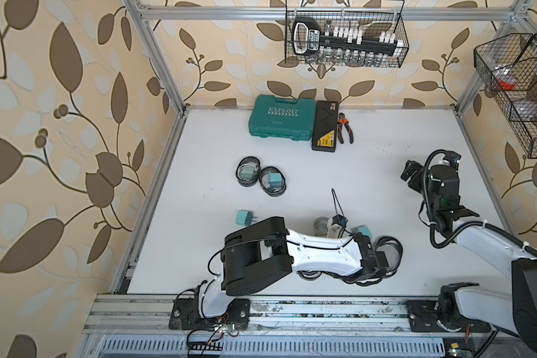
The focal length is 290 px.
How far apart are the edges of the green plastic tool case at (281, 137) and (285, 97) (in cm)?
19.6
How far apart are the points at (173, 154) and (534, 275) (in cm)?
106.0
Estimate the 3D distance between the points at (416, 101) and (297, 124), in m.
0.532
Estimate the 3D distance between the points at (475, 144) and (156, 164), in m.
1.244
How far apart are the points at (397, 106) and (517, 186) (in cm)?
51.8
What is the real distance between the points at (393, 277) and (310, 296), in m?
0.234
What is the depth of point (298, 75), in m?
1.146
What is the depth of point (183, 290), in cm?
76.5
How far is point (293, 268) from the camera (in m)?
0.469
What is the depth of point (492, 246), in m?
0.526
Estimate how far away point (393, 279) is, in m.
0.810
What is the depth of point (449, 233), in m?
0.643
